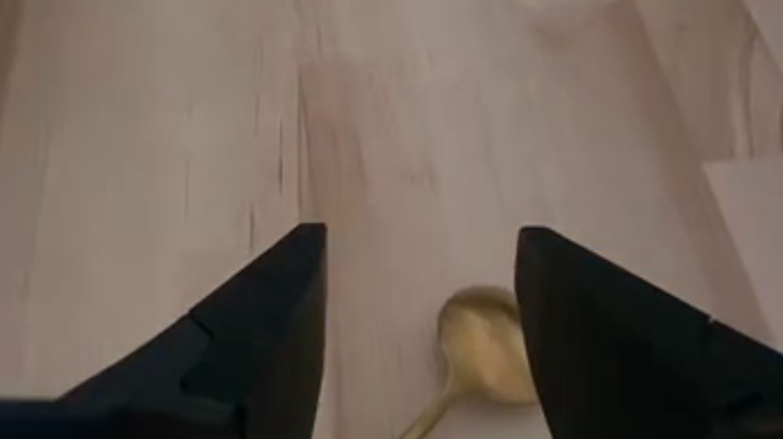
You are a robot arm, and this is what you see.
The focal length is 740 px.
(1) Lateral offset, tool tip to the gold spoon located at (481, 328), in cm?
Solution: right by 2.4 cm
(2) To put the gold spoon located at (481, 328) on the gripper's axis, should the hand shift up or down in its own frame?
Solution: down
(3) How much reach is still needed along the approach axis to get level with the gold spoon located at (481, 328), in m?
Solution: roughly 0.094 m
